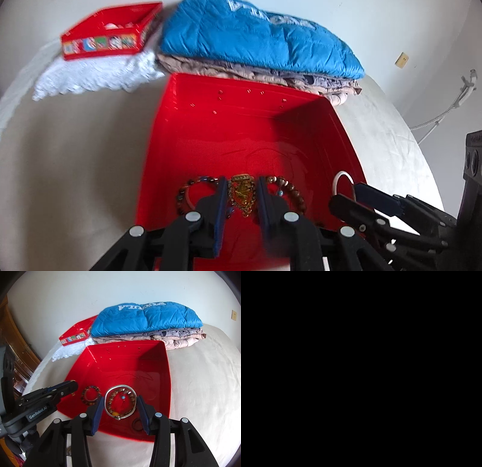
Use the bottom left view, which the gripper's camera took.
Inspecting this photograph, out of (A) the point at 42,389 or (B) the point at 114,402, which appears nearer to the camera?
(A) the point at 42,389

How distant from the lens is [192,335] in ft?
0.827

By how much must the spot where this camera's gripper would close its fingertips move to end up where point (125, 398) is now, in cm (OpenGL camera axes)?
(1.2, -2.2, -8.6)

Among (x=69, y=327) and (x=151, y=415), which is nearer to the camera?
(x=151, y=415)

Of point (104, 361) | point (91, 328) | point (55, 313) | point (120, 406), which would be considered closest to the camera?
point (120, 406)

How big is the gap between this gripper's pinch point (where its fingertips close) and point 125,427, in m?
0.091

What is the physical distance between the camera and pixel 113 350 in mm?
290

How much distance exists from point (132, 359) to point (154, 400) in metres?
0.151

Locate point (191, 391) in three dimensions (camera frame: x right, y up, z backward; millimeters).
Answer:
(176, -44, -175)

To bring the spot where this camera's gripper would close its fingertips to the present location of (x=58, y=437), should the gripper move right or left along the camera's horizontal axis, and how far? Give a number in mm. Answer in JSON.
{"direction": "left", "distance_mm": 45}

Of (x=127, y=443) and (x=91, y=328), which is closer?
(x=127, y=443)

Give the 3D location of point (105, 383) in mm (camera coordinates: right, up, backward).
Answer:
(-44, -27, -264)

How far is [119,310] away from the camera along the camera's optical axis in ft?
1.139

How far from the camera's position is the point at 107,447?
15.1 centimetres

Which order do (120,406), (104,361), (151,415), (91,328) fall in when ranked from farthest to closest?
(91,328) → (104,361) → (120,406) → (151,415)

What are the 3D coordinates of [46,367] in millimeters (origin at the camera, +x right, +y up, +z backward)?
(-480, 43, -464)

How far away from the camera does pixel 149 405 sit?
91 mm

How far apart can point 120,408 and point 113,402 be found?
2.6 centimetres

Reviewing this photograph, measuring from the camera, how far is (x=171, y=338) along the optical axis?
0.897ft

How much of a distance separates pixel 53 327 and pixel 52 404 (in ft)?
3.186

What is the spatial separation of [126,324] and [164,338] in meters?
0.147

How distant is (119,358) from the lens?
1.019ft

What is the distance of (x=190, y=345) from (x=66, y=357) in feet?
1.876

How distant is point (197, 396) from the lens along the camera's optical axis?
0.162 m

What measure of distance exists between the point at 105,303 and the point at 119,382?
53.8 centimetres

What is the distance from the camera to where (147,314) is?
0.908ft

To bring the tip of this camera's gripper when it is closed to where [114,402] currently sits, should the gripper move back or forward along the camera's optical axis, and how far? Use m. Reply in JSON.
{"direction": "forward", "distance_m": 0.088}
